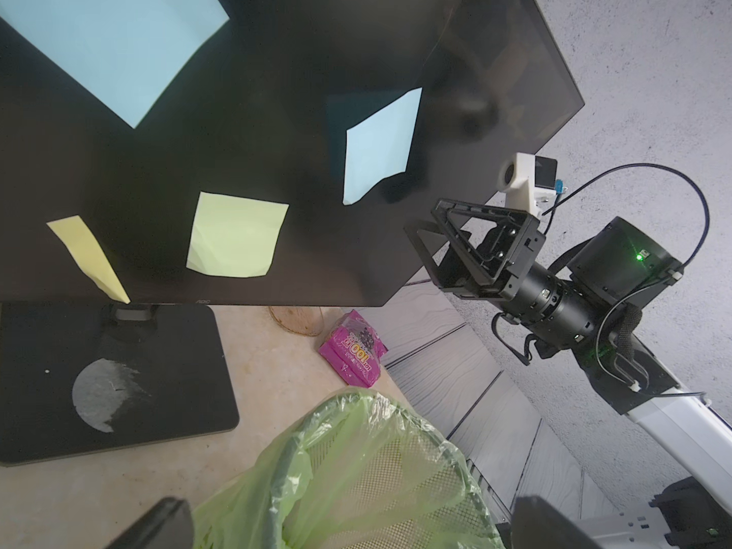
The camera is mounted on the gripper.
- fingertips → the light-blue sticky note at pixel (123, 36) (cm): 21.7
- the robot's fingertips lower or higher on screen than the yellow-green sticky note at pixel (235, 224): lower
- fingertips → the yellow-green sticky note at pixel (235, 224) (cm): 24.6
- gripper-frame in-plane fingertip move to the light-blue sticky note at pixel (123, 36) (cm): 10.5 left, 12.3 up
